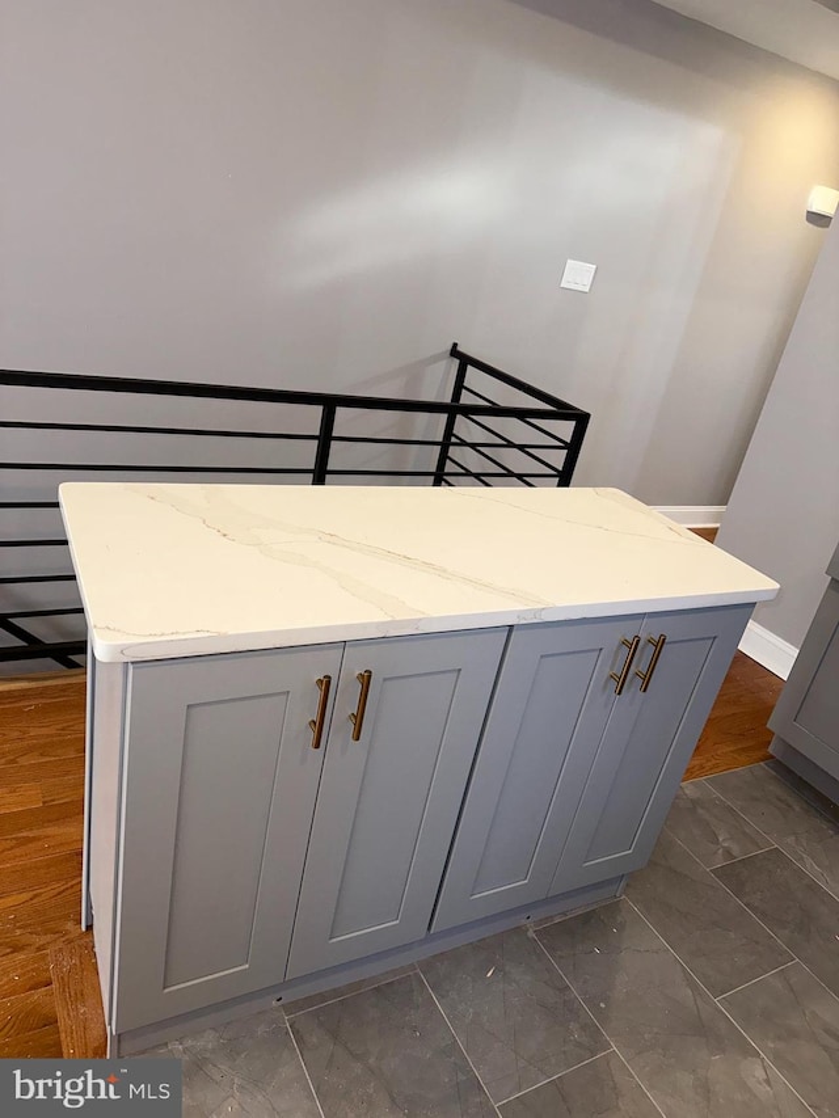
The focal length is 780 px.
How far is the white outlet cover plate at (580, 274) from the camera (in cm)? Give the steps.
Edges: (562, 272), (593, 280)
True size ≈ 15.1 cm
Size in pixels = √((593 - 562)² + (280 - 272)²) = 32 px
Depth = focal length · true size / size in pixels = 780 · 15.1 / 32 = 368.1 cm
